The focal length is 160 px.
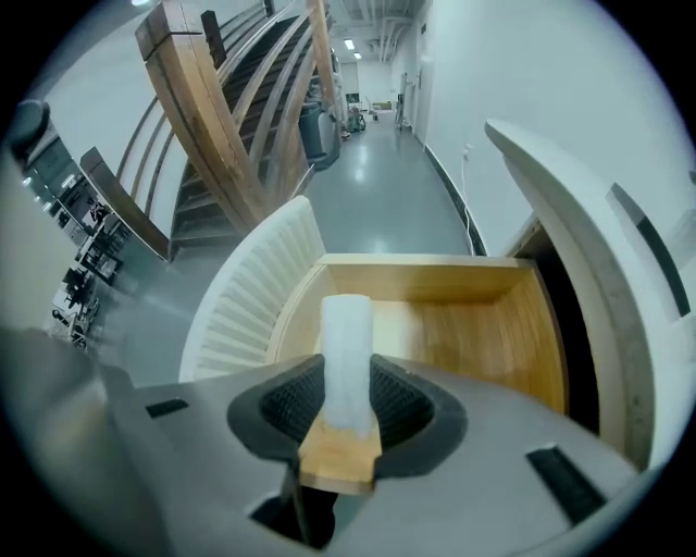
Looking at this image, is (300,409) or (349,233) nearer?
(300,409)

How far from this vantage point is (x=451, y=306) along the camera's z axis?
23.7 centimetres

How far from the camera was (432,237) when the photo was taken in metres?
0.969

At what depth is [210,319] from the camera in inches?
3.40

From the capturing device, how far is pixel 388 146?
6.215 feet

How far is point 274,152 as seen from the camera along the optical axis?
0.886 meters

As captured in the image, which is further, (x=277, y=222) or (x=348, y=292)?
(x=348, y=292)

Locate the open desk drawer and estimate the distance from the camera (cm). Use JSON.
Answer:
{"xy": [419, 263], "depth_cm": 16.9}

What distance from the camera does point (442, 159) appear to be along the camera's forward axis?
1285 mm

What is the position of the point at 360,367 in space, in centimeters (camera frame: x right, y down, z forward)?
(0.9, 5.8, 9.8)

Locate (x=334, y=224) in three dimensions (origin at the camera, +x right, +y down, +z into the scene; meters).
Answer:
(-0.084, -0.365, 1.113)

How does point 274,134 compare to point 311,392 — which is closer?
point 311,392

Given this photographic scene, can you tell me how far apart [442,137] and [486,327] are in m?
1.912

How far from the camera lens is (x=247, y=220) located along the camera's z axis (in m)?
0.659

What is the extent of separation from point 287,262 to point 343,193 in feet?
4.463

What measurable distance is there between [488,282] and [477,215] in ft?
3.233

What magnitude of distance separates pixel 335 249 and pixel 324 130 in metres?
1.355

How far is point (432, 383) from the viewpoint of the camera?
63mm
